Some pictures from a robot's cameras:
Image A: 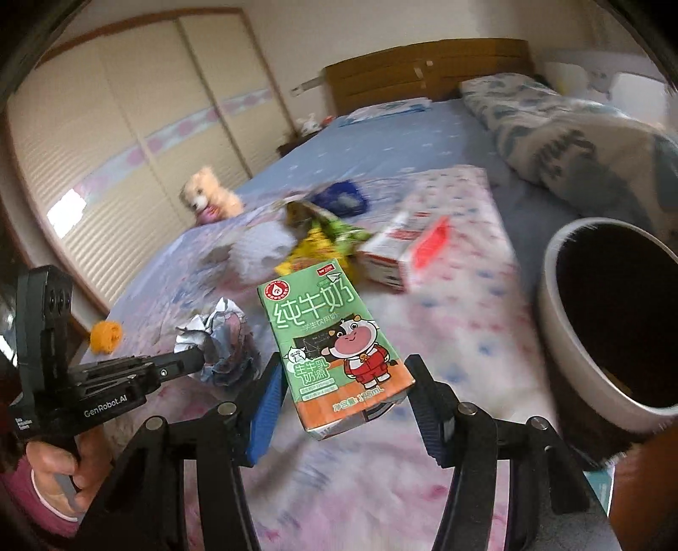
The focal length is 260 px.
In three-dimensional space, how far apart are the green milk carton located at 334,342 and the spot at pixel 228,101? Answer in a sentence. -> The Euclidean distance from the green milk carton located at 334,342 to the spot at pixel 228,101 measures 236.2 cm.
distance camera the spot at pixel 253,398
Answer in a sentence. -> The spot at pixel 253,398 appears at a camera distance of 8.0 cm.
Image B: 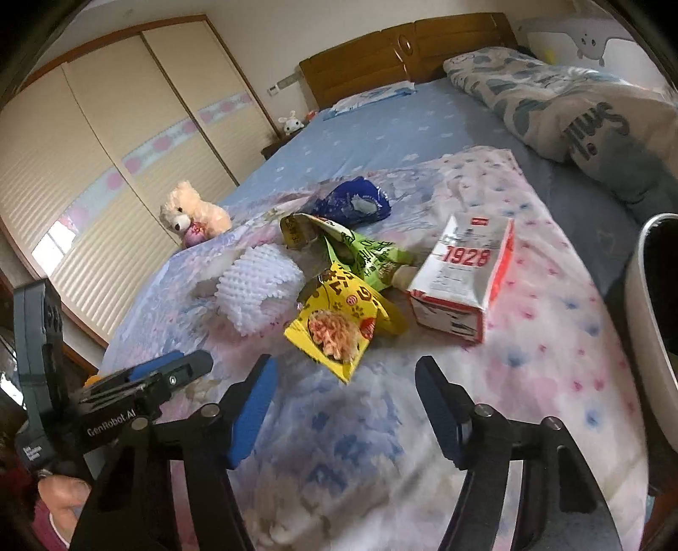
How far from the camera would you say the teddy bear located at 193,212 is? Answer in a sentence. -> The estimated depth of the teddy bear located at 193,212 from the camera is 52.7 cm.
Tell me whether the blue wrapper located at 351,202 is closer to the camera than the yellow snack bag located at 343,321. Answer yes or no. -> no
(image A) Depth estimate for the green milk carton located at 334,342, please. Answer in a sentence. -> The image puts the green milk carton located at 334,342 at a depth of 10.9 cm.
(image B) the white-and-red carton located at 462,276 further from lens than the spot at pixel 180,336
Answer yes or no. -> no
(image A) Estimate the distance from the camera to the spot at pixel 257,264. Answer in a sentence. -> Relative to the camera, the spot at pixel 257,264 sits at a depth of 27.4 cm.
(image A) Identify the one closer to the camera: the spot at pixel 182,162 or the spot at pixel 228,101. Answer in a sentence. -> Weighing the spot at pixel 182,162 against the spot at pixel 228,101 for camera distance, the nearer is the spot at pixel 182,162.
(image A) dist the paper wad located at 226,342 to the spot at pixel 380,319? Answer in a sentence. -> The distance of the paper wad located at 226,342 from the spot at pixel 380,319 is about 11.5 cm.
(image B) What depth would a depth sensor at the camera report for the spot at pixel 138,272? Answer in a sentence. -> Relative to the camera, the spot at pixel 138,272 sits at a depth of 115.8 cm.
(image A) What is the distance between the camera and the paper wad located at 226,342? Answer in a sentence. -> In camera coordinates, the paper wad located at 226,342 has a depth of 16.3 cm.
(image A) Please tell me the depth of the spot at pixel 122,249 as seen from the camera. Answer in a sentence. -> The spot at pixel 122,249 has a depth from the camera of 108.1 cm.
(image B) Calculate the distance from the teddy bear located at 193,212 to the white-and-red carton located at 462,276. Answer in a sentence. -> The distance separating the teddy bear located at 193,212 and the white-and-red carton located at 462,276 is roughly 60.6 cm.
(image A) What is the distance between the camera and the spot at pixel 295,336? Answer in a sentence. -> The depth of the spot at pixel 295,336 is 11.3 cm.
